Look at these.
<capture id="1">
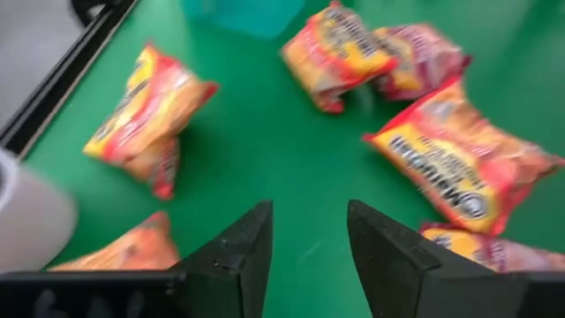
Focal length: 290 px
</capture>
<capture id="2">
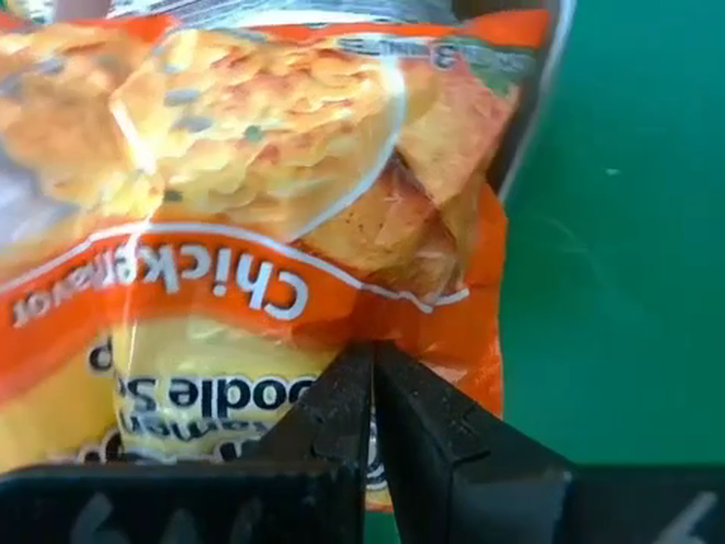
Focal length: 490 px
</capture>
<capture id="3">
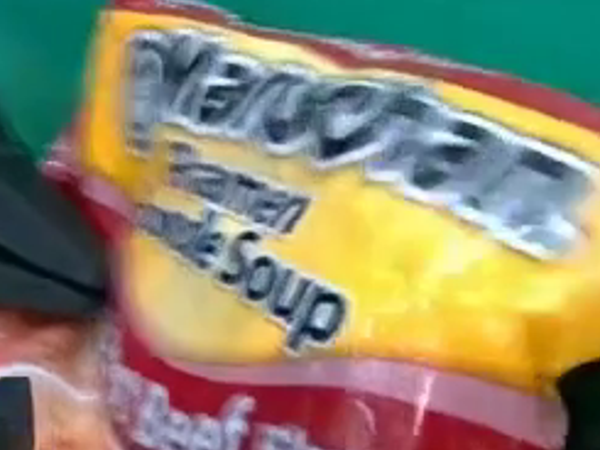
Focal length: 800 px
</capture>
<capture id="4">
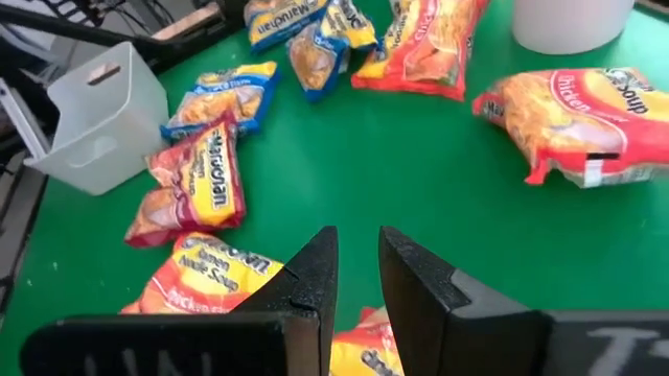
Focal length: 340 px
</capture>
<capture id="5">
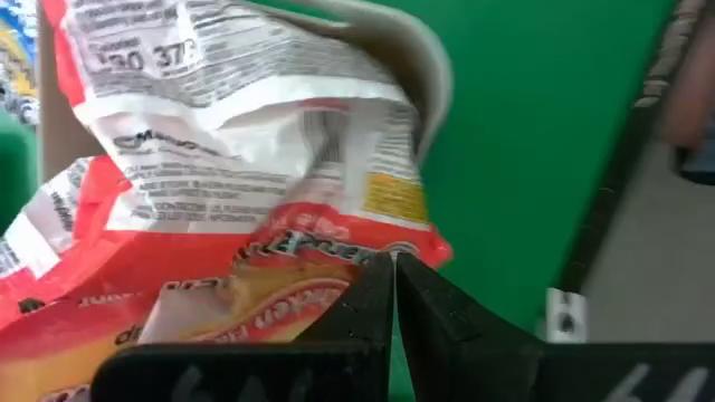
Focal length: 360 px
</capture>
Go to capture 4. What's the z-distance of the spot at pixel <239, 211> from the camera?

Somewhere near 312 millimeters.

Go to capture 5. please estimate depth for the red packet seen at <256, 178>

Approximately 108 millimeters.

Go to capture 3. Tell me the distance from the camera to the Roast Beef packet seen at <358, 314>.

It's about 90 millimeters away.

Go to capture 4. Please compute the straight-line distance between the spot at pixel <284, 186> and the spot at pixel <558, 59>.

Best guess: 279 millimeters.

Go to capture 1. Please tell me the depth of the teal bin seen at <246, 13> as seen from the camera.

Approximately 398 millimeters.

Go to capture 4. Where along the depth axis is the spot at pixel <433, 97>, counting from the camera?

334 millimeters.

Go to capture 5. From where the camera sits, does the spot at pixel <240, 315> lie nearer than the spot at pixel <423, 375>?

Nope.

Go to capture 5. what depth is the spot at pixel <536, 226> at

Maybe 209 millimeters.

